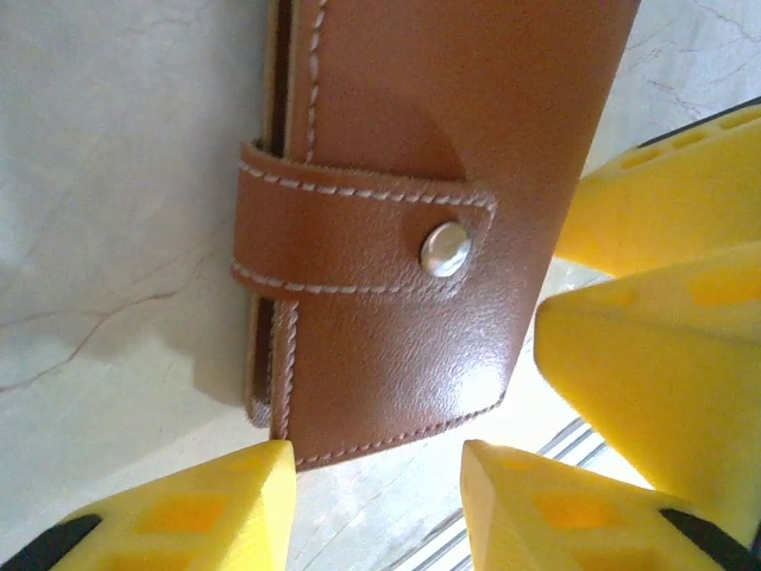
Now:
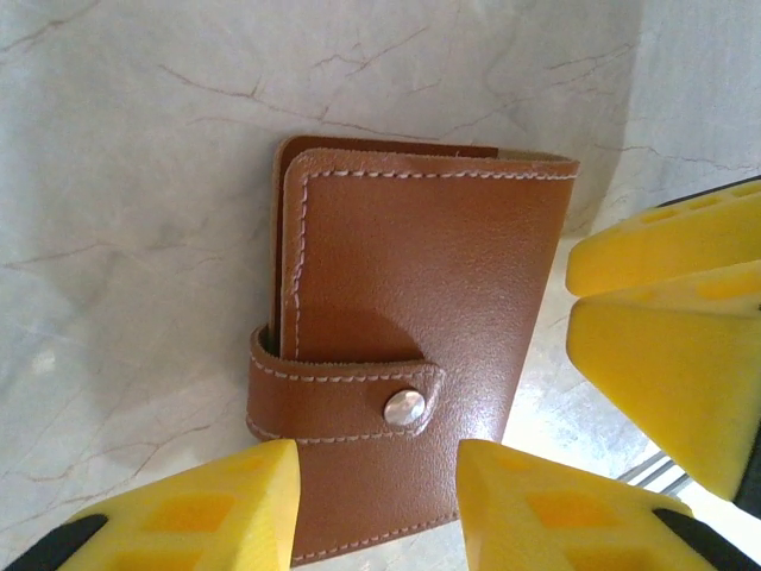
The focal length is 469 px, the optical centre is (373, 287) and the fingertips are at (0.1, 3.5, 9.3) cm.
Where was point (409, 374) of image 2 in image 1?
[456, 199]
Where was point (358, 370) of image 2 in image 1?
[394, 184]
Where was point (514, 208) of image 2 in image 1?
out of view
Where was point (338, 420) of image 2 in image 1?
[363, 259]
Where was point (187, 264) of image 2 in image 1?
[134, 23]
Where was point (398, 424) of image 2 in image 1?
[436, 274]
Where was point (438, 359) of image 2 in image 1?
[488, 187]
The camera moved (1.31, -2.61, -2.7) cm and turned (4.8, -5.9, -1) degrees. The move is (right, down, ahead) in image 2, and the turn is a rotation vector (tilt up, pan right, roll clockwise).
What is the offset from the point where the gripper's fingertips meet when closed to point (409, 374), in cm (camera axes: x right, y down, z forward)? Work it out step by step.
In image 1: (456, 199)
Lens distortion: small
With the camera's turn undone = (456, 199) rotated by (-4.8, 5.9, 1) degrees = (507, 239)
Shift in y = 239 - 374 = -135 px
Pixels from centre = 239 - 287 = -48 px
Depth = (focal length * move down - pixels from centre * move ahead) / shift = (469 * (-2.61) - (-48) * (-2.7)) / (-135) = (-1224.09 - 129.6) / (-135) = -1353.69 / (-135) = 10.0 cm
Right of the camera = (x - centre x) * depth / focal length = (409 - 373) * 10.0 / 469 = 0.8 cm
Down from the camera = (y - centre y) * depth / focal length = (374 - 287) * 10.0 / 469 = 1.9 cm
From the fingertips = (right, down, depth) - fingertips = (0.8, 1.9, 10.0) - (0.1, 3.5, 9.3) = (0.7, -1.6, 0.7) cm
Between the fingers? maybe
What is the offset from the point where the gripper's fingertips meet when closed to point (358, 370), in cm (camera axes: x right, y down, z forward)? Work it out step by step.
In image 1: (394, 184)
Lens distortion: small
With the camera's turn undone = (394, 184) rotated by (-4.8, 5.9, 1) degrees = (444, 225)
Shift in y = 225 - 370 = -145 px
Pixels from centre = 225 - 287 = -62 px
Depth = (focal length * move down - pixels from centre * move ahead) / shift = (469 * (-2.61) - (-62) * (-2.7)) / (-145) = (-1224.09 - 167.4) / (-145) = -1391.49 / (-145) = 9.6 cm
Right of the camera = (x - centre x) * depth / focal length = (358 - 373) * 9.6 / 469 = -0.3 cm
Down from the camera = (y - centre y) * depth / focal length = (370 - 287) * 9.6 / 469 = 1.7 cm
From the fingertips = (right, down, depth) - fingertips = (-0.3, 1.7, 9.6) - (0.1, 3.5, 9.3) = (-0.4, -1.8, 0.3) cm
Between the fingers? maybe
